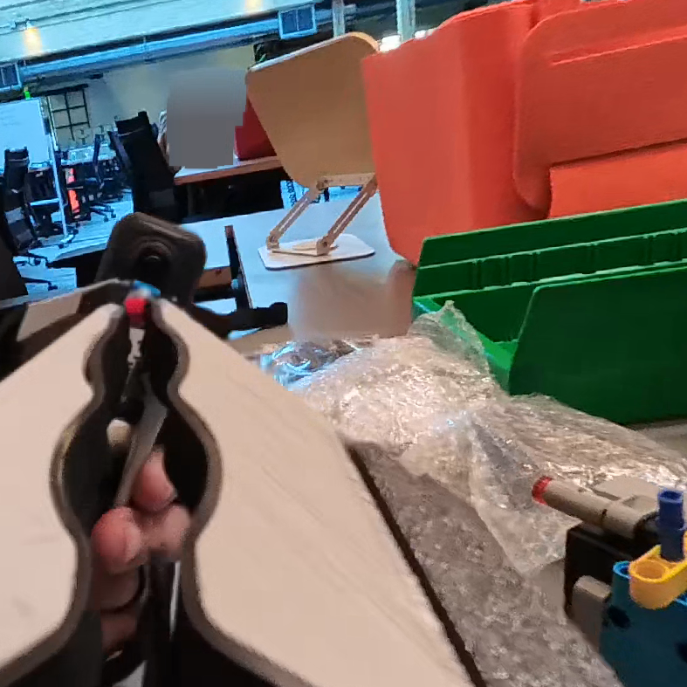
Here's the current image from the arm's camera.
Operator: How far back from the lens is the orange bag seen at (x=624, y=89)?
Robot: roughly 66.9 centimetres
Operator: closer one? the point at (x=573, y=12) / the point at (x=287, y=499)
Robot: the point at (x=287, y=499)
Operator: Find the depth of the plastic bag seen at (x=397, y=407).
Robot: roughly 47.6 centimetres
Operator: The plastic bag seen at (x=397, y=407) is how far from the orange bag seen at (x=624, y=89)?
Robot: roughly 36.0 centimetres
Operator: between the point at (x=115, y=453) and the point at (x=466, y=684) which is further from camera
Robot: the point at (x=115, y=453)
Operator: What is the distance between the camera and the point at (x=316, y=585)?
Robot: roughly 7.6 centimetres
